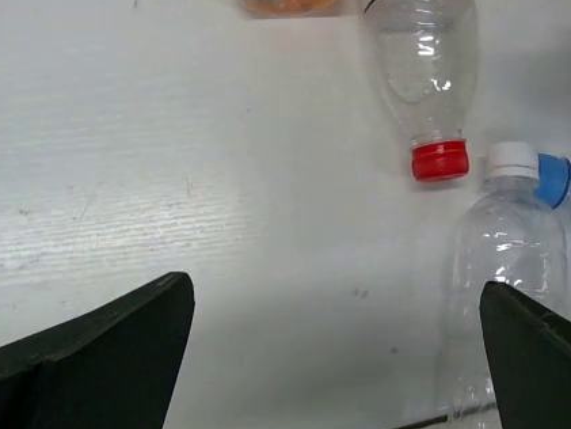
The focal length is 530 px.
Cutting the print down the middle and keeping only the right piece, would you still have most of the red-label bottle at (415, 22)? yes
A vertical line starts at the photo's centre and slides sideways. To cross the red-label bottle at (415, 22) before reaching a side edge, which way should it slide, right or left? right
